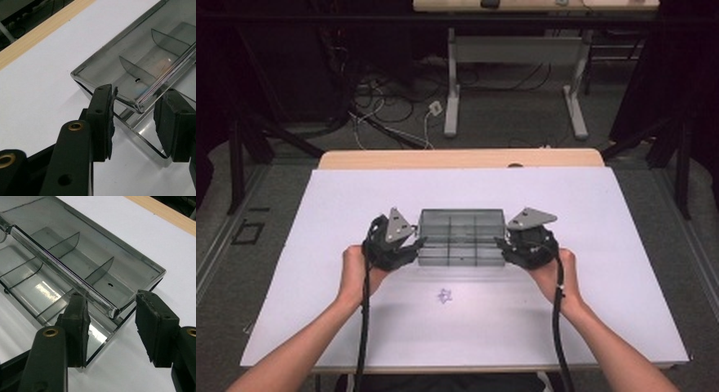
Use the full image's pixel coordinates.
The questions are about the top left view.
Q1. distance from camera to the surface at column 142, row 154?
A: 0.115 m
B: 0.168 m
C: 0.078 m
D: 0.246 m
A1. B

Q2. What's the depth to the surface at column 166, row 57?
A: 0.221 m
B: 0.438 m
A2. A

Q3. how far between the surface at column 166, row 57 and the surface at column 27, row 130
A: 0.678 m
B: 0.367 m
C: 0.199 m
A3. C

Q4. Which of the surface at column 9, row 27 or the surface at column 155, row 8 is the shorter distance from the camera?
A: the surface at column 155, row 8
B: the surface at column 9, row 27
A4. A

